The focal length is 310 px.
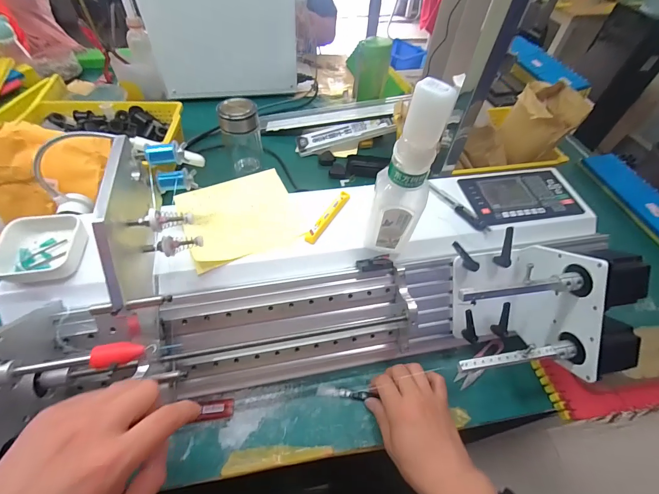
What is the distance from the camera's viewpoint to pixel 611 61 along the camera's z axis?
1548 mm

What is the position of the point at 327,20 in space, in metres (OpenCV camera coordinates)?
(-0.006, -0.859, 1.192)

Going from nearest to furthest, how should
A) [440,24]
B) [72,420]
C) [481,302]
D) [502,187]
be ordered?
[72,420]
[481,302]
[502,187]
[440,24]

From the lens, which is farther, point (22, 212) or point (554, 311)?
point (22, 212)

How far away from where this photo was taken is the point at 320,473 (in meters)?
0.591

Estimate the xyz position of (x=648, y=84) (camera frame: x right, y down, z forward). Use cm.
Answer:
(160.7, -82.1, 158.6)

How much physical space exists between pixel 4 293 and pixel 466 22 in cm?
90.6

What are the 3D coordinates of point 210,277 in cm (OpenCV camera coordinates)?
(-14.9, 3.8, 39.5)

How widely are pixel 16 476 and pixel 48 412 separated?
0.039m

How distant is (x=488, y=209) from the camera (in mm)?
464

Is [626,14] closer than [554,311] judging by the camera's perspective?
No

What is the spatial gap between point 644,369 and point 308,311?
422mm

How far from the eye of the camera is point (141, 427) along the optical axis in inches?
9.30

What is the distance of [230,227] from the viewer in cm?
43.3

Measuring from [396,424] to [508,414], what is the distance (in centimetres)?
18.8

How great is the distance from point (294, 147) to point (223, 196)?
1.204ft

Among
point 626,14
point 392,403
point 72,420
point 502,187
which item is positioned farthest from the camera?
point 626,14

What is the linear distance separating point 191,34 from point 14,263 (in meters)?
0.682

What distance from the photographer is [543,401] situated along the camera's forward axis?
44.3 centimetres

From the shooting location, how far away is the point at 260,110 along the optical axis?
0.878 metres

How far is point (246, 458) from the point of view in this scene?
15.12 inches

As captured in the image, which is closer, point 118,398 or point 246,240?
point 118,398

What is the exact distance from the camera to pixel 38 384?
0.319 meters
